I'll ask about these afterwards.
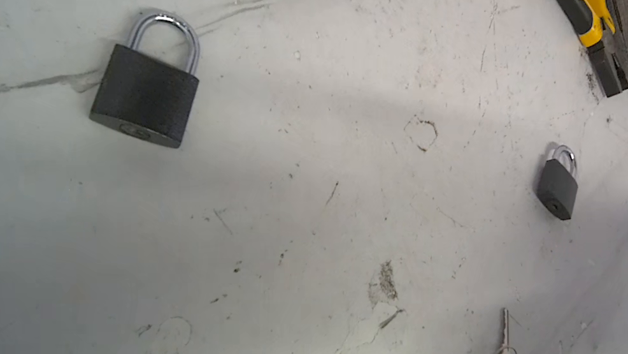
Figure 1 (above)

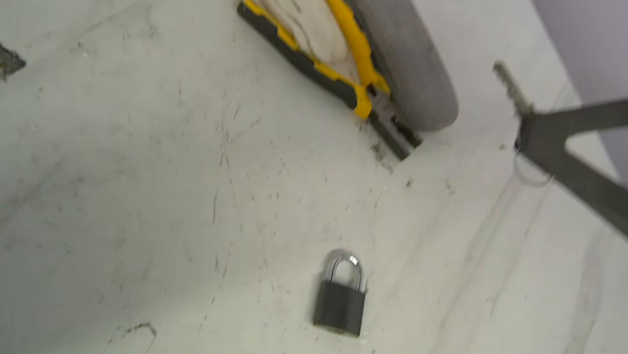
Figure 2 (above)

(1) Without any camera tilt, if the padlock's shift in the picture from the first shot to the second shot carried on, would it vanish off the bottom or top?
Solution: bottom
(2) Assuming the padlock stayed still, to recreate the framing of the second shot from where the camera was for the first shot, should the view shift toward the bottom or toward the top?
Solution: toward the top
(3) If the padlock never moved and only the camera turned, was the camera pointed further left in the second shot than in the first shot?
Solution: yes
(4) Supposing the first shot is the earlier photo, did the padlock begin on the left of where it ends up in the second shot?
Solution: yes
